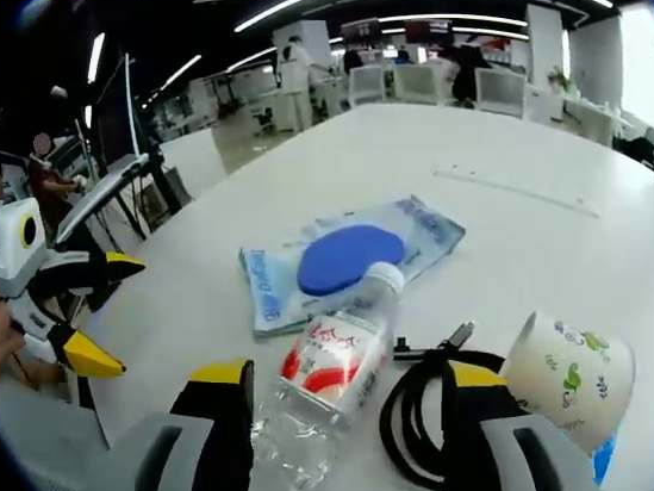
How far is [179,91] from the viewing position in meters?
4.025

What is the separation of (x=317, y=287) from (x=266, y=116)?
184.37 inches

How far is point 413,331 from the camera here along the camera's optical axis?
0.601 ft

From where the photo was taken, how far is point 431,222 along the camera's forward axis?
0.815 ft

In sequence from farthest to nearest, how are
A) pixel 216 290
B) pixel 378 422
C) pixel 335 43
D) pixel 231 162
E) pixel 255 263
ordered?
pixel 335 43
pixel 231 162
pixel 216 290
pixel 255 263
pixel 378 422

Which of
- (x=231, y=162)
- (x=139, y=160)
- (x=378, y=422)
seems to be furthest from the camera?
(x=231, y=162)

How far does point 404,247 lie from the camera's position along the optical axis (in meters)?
0.241

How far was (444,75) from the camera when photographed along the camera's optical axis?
170.2 centimetres

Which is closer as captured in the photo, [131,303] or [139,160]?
[131,303]

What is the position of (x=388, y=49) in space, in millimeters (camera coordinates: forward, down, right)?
(2548, -2644, 777)

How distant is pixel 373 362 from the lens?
0.131m

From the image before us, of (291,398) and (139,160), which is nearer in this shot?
(291,398)

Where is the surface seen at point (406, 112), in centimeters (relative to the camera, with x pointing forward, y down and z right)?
(72.5, -44.5, 25.8)

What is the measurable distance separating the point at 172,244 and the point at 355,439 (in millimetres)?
401

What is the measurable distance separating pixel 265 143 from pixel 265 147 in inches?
10.06

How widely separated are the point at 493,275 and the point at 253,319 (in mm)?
235

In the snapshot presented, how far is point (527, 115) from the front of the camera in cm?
140.1

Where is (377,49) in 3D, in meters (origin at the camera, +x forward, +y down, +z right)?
(2.555, -2.619, 0.614)

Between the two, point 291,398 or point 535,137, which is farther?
point 535,137

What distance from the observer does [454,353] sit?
0.146m

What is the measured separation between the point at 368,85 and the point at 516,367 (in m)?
3.059

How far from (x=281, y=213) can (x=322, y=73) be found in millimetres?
3536

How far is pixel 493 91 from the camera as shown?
4.655 feet
